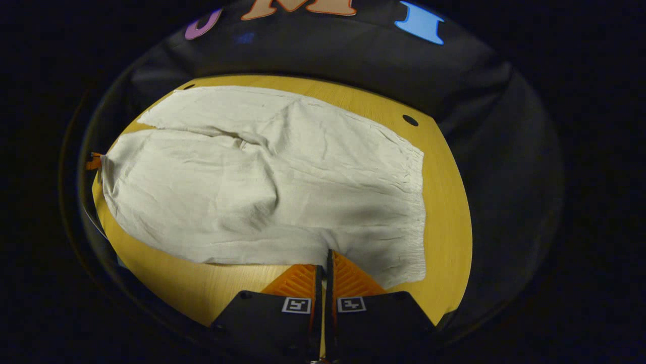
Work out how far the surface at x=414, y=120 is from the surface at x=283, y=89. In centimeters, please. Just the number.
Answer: 37.1
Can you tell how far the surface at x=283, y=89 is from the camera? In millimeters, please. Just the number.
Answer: 335
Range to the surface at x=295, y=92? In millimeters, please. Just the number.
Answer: 334
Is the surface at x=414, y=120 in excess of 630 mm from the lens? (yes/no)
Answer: no
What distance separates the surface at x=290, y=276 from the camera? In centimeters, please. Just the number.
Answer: 10.2
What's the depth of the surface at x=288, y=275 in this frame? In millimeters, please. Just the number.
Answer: 104
